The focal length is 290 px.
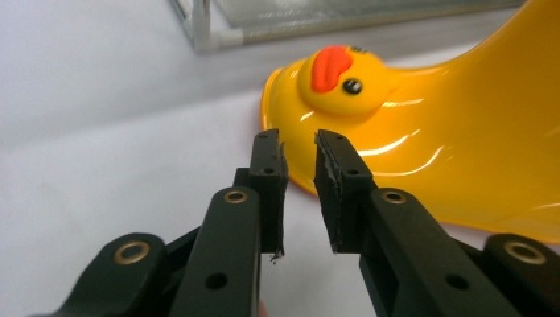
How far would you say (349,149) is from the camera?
0.10 metres

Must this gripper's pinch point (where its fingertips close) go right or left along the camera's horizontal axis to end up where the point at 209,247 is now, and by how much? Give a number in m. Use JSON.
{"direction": "left", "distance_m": 0.019}

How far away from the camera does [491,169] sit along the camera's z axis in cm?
14.6

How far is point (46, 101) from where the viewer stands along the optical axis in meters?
0.15

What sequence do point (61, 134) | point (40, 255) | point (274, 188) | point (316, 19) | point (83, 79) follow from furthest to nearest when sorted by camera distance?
1. point (316, 19)
2. point (83, 79)
3. point (61, 134)
4. point (40, 255)
5. point (274, 188)

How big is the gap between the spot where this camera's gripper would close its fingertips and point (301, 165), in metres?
0.03

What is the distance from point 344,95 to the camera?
13.3 centimetres

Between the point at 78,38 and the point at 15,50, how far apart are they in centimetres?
3.3

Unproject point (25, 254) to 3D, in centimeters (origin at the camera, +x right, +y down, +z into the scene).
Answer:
(-10.1, 3.8, 11.3)

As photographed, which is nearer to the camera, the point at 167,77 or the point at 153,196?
the point at 153,196

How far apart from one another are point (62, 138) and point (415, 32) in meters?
0.29

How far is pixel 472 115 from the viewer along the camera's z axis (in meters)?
0.15

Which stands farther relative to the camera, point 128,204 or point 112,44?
point 112,44

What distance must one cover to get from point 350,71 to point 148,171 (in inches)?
4.32

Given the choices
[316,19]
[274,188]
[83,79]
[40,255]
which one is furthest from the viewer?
[316,19]

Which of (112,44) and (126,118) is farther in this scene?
(112,44)

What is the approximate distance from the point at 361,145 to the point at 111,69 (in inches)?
6.04

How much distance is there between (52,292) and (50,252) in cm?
1.6

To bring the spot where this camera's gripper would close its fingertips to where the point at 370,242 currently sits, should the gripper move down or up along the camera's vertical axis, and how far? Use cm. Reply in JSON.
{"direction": "down", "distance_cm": 2.7}

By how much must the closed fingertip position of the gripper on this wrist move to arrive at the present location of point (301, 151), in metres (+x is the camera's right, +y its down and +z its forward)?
(0.005, 0.001, 0.027)

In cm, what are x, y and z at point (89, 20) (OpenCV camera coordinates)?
(-12.9, -9.3, 19.2)

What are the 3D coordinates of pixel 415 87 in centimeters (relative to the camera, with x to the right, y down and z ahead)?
(7.1, -3.7, 14.9)

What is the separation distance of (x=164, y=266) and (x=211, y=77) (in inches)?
5.85

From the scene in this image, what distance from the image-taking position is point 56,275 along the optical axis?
112 mm

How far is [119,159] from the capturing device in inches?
5.62

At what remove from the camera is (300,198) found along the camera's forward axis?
0.492 ft

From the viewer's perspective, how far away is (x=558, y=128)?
121 millimetres
